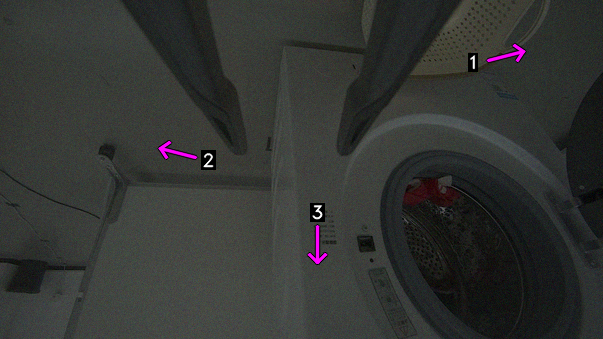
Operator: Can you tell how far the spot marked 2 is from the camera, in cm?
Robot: ~80.8 cm.
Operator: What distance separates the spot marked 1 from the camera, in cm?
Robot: ~56.5 cm.
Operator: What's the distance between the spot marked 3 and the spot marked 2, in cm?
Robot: ~77.6 cm.
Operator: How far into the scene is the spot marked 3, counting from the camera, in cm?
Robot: ~25.9 cm.
